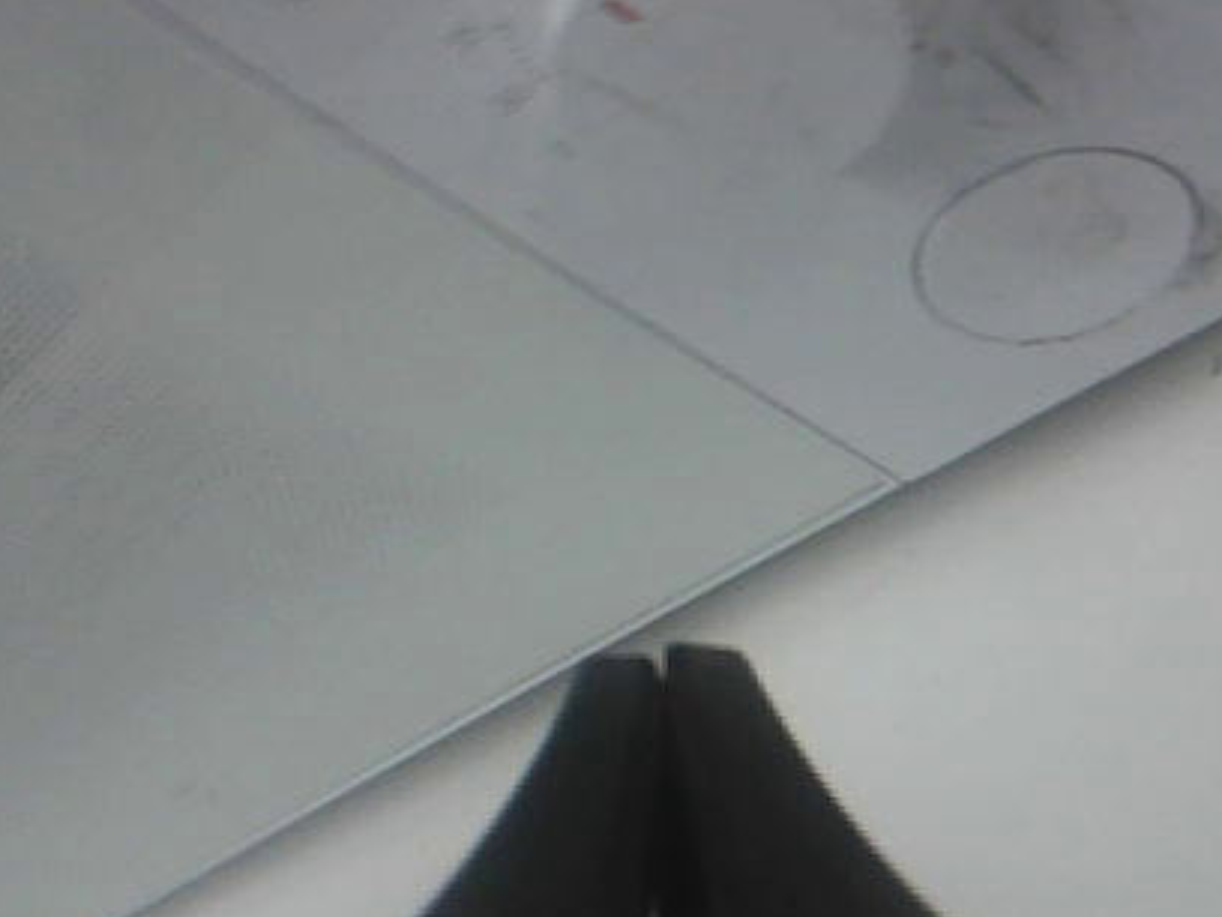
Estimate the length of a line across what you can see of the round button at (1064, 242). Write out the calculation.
Physical size ≈ 3.5 cm
Endpoints: (932, 309), (1184, 183)
Size in the image = sqrt((1184 - 932)^2 + (309 - 183)^2) = 282 px
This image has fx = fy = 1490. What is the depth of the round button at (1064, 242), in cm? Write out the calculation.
Depth = focal length * physical size / size in the image = 1490 * 3.5 / 282 = 18.5 cm
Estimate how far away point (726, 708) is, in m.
0.104
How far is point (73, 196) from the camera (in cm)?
18.4
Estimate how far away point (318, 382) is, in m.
0.212
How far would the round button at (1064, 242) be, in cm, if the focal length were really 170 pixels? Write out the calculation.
Depth = focal length * physical size / size in the image = 170 * 3.5 / 282 = 2.1 cm
